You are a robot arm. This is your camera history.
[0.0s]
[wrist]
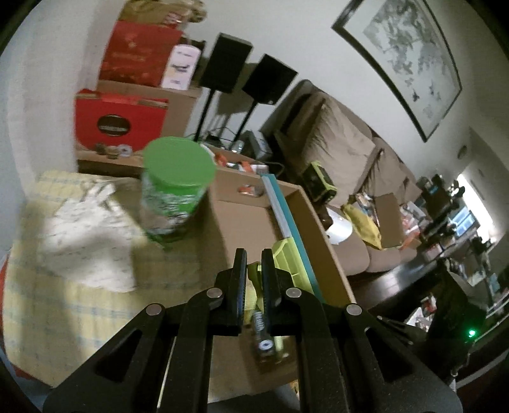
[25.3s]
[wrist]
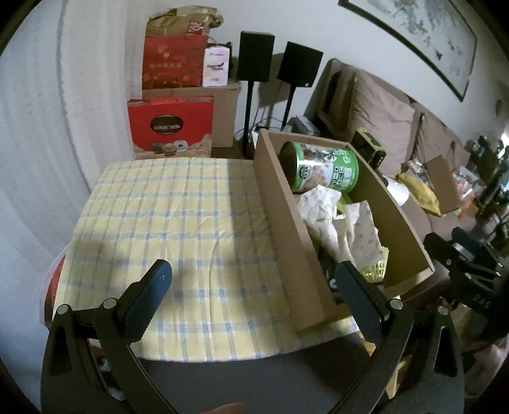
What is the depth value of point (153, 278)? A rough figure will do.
around 84 mm
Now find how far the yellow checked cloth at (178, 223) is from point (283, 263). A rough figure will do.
around 176 mm
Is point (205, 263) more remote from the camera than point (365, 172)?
no
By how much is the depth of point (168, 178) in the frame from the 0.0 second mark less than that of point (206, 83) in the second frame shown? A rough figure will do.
408 mm
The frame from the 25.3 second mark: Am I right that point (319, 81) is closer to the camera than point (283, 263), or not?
no
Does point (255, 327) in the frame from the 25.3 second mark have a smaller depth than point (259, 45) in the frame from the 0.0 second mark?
yes
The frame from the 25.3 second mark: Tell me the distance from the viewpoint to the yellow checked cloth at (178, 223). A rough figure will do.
around 306 mm
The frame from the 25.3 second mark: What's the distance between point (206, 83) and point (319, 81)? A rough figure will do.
around 731 mm
